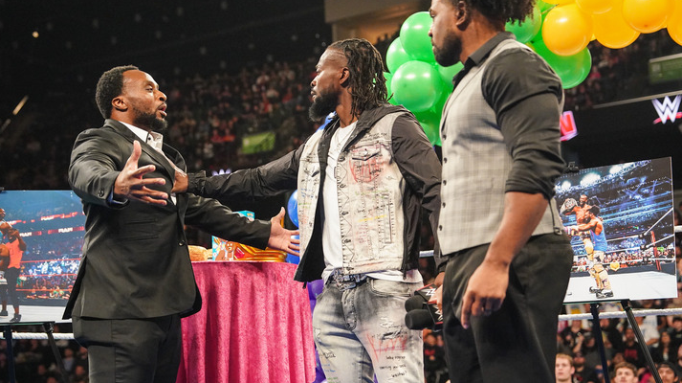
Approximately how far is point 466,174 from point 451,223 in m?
0.10

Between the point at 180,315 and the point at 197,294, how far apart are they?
9 centimetres

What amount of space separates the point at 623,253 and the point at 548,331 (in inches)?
68.0

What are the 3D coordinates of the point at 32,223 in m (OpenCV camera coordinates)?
(-1.32, 0.14, 3.00)

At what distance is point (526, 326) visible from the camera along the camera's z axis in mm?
1280

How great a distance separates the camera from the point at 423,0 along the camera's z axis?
12.8 m

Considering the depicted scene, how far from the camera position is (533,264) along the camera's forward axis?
4.30 feet

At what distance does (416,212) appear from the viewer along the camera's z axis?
80.5 inches

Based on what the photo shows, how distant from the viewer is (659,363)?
594 centimetres

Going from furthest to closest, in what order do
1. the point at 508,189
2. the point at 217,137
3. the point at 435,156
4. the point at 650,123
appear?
the point at 217,137 → the point at 650,123 → the point at 435,156 → the point at 508,189

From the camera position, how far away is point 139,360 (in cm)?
208

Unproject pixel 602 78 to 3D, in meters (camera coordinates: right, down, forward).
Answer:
(4.08, -1.76, 10.99)

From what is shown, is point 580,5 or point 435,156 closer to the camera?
point 435,156

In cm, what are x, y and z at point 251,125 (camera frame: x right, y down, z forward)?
(-162, -118, 1263)

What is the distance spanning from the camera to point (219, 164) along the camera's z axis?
41.5ft

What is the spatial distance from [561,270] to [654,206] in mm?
1712

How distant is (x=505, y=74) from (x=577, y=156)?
1159 cm

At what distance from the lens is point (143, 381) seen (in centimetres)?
209

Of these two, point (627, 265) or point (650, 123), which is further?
point (650, 123)

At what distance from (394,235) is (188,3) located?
15.0 metres

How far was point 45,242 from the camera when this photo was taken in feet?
9.93

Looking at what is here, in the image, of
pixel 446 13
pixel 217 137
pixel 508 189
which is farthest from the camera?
pixel 217 137

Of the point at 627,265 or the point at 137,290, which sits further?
the point at 627,265
